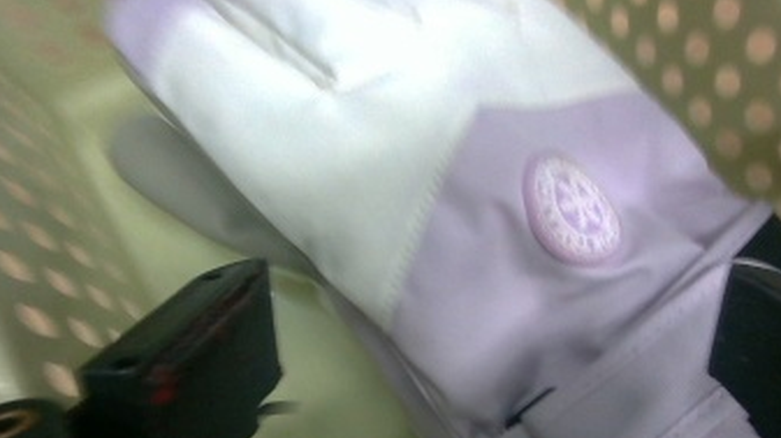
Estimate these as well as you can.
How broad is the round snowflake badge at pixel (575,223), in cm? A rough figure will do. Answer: approx. 3 centimetres
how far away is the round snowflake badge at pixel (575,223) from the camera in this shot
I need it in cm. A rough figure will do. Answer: approx. 12 centimetres
